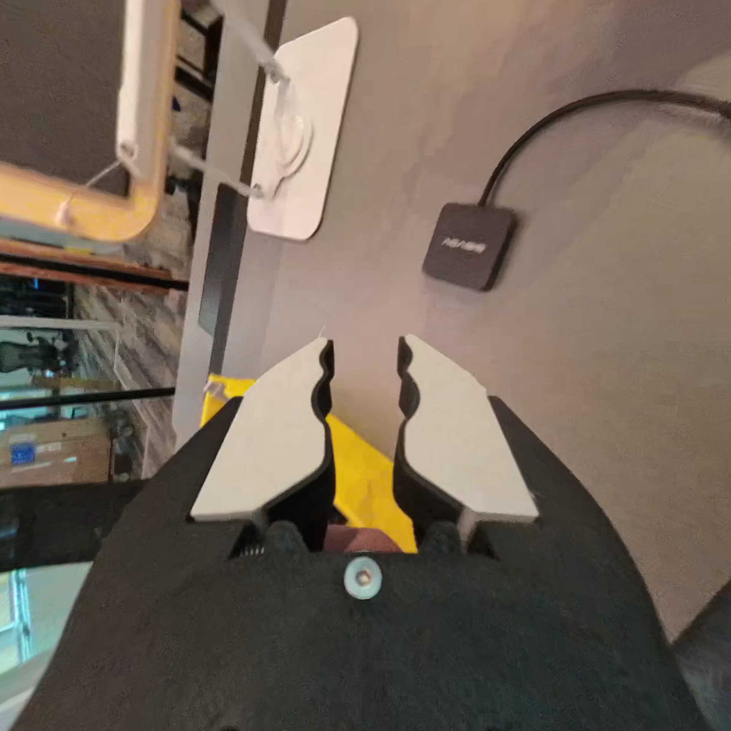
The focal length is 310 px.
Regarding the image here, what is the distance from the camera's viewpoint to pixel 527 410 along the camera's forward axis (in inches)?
8.94

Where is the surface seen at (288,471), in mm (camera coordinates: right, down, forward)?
(-18, 24, 70)

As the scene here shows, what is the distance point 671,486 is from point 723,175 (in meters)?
0.173

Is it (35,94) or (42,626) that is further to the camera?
(42,626)

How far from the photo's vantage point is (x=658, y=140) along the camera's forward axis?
6.99 inches

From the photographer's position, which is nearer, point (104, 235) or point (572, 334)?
point (572, 334)

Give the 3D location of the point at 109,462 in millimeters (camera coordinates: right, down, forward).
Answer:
(-2659, 1002, 3185)

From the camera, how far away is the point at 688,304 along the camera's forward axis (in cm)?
17.2

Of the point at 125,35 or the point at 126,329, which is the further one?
the point at 126,329

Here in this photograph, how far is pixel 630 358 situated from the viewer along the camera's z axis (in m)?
0.189

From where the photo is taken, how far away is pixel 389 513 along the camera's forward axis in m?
0.227

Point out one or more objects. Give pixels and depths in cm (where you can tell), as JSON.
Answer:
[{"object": "black cable", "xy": [593, 102]}, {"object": "switch", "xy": [470, 246], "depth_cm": 23.7}]

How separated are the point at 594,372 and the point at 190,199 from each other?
2.156 meters

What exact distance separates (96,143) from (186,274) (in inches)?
93.24

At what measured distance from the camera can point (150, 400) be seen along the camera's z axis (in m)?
2.920

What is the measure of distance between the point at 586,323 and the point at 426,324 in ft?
0.389

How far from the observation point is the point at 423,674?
0.040m

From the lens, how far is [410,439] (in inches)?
3.07
